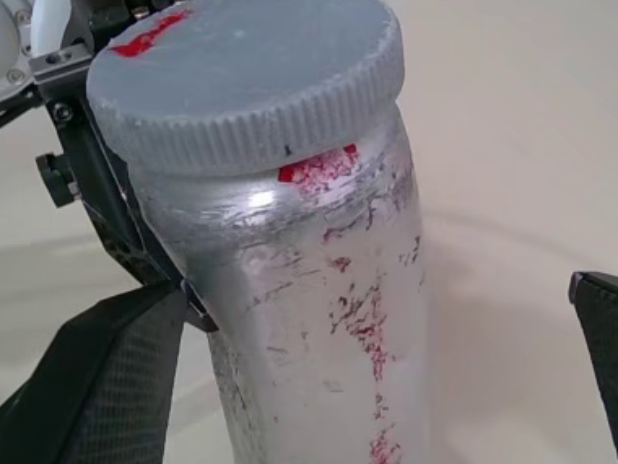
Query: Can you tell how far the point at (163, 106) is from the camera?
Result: 3.6 inches
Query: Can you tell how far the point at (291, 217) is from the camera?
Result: 3.7 inches
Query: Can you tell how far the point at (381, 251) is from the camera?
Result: 4.1 inches
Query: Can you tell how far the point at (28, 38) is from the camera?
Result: 9.3 inches
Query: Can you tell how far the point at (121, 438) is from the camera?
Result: 2.9 inches
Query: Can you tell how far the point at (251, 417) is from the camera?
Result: 4.7 inches
